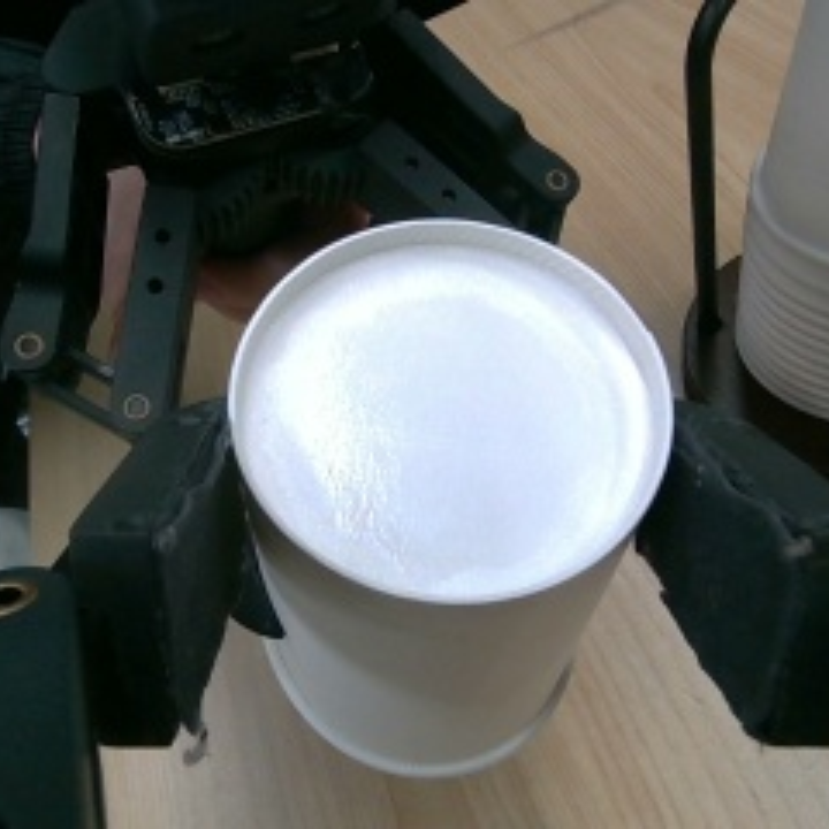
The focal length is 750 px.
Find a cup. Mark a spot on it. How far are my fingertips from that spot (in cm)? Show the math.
Where the fingertips would meet: at (441, 457), depth: about 11.2 cm
Cup: at (450, 398), depth: about 9.1 cm
Forward = object depth - fingertip depth = 9.1 - 11.2 = -2.1 cm
Right of the fingertips: about 0.0 cm
Down from the fingertips: about -0.8 cm
Straight-line distance = sqrt(forward^2 + right^2 + down^2) = sqrt((-2.1)^2 + 0.0^2 + (-0.8)^2) = 2.2 cm
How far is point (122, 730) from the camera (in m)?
0.071
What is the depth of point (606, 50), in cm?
40.2
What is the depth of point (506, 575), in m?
0.081
